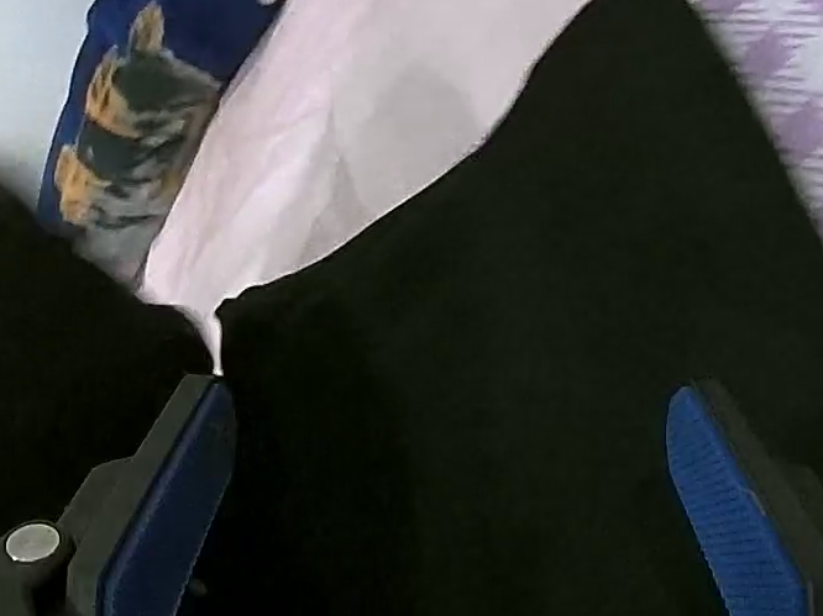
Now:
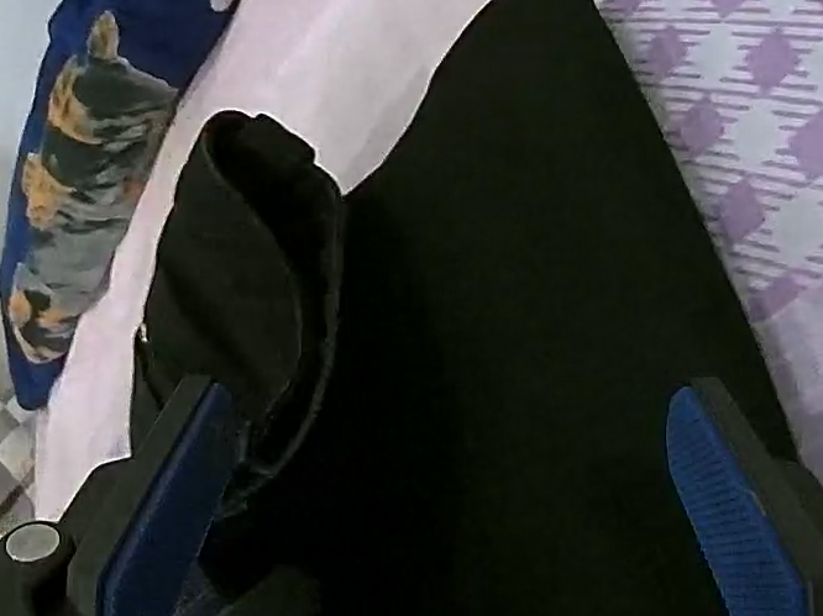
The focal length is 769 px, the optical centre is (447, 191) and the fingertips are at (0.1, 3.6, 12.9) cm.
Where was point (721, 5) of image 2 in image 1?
out of view
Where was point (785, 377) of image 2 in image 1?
out of view
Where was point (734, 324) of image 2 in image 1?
out of view
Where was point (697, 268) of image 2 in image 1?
[799, 271]
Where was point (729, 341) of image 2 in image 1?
out of view
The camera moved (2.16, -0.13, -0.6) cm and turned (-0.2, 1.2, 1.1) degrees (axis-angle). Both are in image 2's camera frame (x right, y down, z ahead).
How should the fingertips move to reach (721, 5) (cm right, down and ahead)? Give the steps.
Match in image 1: out of view, so can't triangulate
Depth ≈ 18.1 cm
Right of the camera ≈ 6.9 cm
Down from the camera ≈ -4.7 cm
From the fingertips = (right, down, depth) − fingertips = (6.9, -4.7, 18.1) − (0.1, 3.6, 12.9) = (6.8, -8.3, 5.2) cm
Between the fingers? no
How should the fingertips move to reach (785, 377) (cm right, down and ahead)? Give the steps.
Match in image 1: out of view, so can't triangulate
Depth ≈ 14.4 cm
Right of the camera ≈ 6.9 cm
Down from the camera ≈ 3.8 cm
From the fingertips = (right, down, depth) − fingertips = (6.9, 3.8, 14.4) − (0.1, 3.6, 12.9) = (6.8, 0.2, 1.5) cm
Between the fingers? no
